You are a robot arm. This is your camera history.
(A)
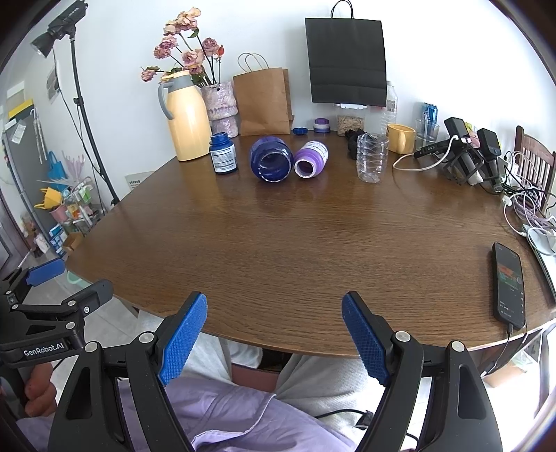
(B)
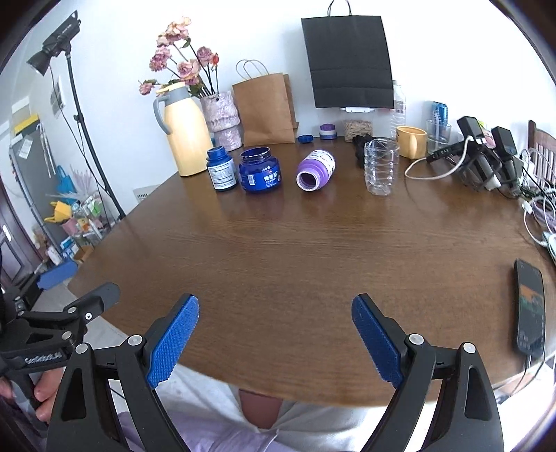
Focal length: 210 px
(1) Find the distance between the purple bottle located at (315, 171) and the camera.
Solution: ~36.7 centimeters.
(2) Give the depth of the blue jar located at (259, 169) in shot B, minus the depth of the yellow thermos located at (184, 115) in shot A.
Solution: -14.2 centimeters.
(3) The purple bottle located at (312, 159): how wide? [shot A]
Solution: ~6.3 centimeters.
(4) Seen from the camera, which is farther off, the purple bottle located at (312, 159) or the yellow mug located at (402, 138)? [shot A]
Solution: The yellow mug.
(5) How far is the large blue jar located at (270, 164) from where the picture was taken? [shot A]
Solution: ~38.8 centimeters.
